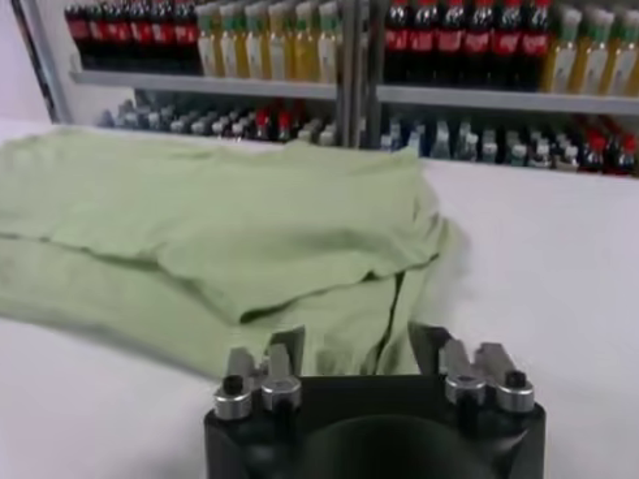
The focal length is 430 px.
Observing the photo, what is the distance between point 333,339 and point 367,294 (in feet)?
0.168

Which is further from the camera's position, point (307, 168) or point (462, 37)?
point (462, 37)

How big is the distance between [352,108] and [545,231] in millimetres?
870

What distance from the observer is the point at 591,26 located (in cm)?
100.9

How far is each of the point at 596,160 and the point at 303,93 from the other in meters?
0.833

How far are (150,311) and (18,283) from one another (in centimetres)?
11.5

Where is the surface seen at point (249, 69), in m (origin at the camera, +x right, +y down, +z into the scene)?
(-0.202, -0.494, 1.275)

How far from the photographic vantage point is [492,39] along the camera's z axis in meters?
1.078

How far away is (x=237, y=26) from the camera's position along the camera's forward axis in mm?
1248

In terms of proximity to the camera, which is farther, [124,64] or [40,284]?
[124,64]

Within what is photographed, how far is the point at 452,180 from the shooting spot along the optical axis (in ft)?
1.559

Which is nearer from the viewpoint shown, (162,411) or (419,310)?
(162,411)

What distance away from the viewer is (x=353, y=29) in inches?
41.81

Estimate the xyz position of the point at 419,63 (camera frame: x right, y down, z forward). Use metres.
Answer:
(0.273, -0.477, 1.154)

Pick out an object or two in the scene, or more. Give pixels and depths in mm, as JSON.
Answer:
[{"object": "shirt", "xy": [190, 221], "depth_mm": 403}]

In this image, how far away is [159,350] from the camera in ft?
0.892

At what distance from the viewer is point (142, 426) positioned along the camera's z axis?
227mm

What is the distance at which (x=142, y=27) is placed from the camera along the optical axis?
130.2cm
